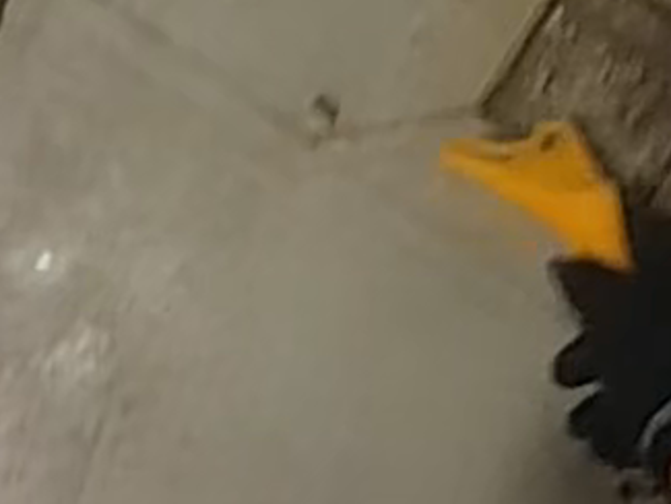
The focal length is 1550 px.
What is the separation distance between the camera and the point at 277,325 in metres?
0.721

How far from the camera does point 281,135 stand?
0.719m

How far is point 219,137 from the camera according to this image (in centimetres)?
72.0

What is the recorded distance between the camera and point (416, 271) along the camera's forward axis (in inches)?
28.22

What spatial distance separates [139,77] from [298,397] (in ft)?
0.538

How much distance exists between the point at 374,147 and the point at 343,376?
10.7 cm

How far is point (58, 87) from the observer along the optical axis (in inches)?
28.31

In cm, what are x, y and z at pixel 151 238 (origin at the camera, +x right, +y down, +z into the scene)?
(-8.3, -0.6, 71.9)

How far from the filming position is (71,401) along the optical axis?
2.363 ft

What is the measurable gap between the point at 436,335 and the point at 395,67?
127 mm

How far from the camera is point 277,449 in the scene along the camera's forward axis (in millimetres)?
724

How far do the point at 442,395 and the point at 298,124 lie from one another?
0.466 feet

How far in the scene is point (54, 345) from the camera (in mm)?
718

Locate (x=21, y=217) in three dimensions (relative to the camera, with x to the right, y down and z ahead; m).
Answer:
(-0.141, -0.015, 0.717)

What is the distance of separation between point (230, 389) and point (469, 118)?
0.552ft

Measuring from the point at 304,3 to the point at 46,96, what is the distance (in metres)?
0.124

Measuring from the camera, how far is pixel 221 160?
0.720m

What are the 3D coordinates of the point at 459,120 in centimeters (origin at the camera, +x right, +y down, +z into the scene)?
(5.8, -6.2, 72.6)
